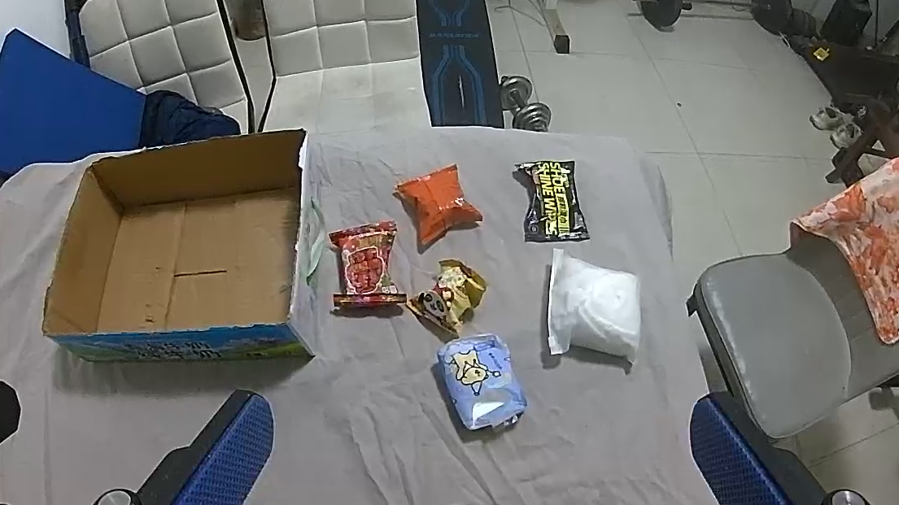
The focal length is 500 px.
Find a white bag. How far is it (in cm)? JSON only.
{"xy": [593, 302], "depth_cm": 54.3}
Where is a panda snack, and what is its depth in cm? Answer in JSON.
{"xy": [449, 298], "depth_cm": 54.2}
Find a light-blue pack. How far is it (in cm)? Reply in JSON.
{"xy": [482, 378], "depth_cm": 50.4}
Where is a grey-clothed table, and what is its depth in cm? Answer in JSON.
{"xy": [453, 504], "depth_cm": 46.4}
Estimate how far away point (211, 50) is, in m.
1.024
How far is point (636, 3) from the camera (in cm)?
226.6
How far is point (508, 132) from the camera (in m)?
0.725
